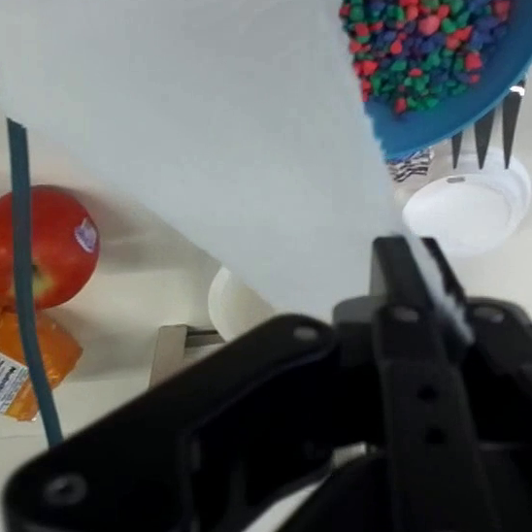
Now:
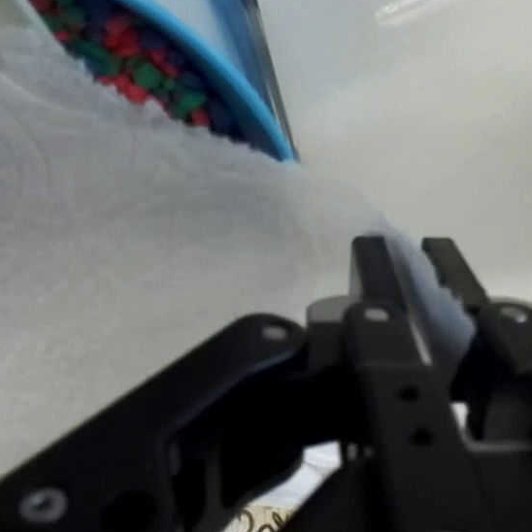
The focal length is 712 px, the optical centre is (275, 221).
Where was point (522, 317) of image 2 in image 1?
on the gripper
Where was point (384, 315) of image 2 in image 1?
on the gripper
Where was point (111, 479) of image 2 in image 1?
on the gripper
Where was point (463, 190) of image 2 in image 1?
out of view
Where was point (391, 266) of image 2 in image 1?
on the gripper
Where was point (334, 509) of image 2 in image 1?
on the gripper
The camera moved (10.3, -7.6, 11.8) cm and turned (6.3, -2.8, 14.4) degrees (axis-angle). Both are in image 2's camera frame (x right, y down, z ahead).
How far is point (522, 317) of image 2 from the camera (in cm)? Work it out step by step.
Same point in image 1: it moves with the camera, so can't triangulate
Depth by eye ≈ 12.8 cm
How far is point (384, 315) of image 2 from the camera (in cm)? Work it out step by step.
Same point in image 1: it moves with the camera, so can't triangulate
Depth by eye ≈ 12.9 cm
